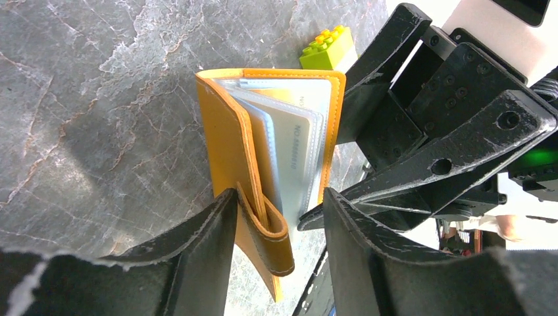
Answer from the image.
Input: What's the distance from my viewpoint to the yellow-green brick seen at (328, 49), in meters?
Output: Around 0.262 meters.
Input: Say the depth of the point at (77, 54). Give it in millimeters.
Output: About 131 millimeters from the camera.
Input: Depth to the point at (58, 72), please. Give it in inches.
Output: I'd estimate 4.9 inches.
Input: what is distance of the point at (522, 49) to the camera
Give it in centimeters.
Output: It's 13.9 centimeters away.
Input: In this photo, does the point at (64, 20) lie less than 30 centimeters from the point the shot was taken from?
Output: yes
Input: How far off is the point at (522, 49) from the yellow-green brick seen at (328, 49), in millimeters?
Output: approx 152 millimeters
